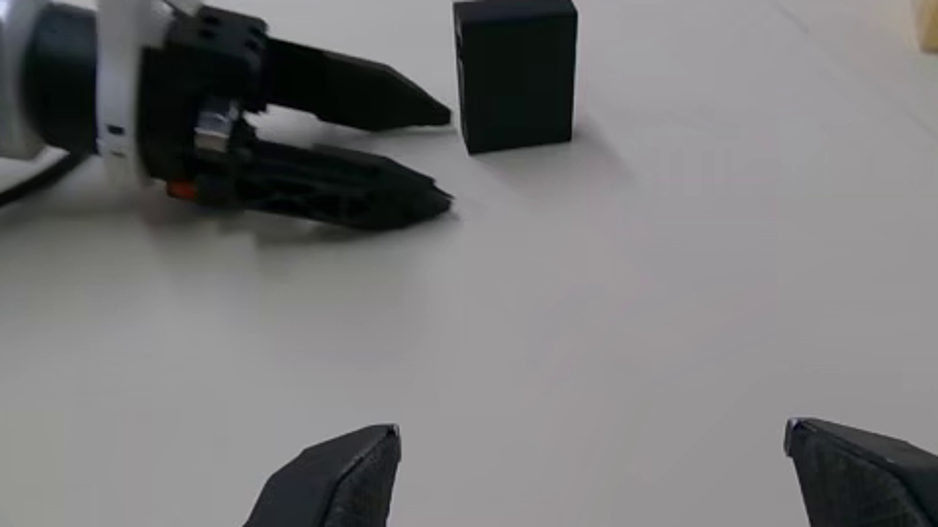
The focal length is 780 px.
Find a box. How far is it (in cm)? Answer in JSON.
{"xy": [517, 71], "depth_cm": 30.7}
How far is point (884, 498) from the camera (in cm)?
7.7
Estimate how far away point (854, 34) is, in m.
0.403
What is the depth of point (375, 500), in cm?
8.9
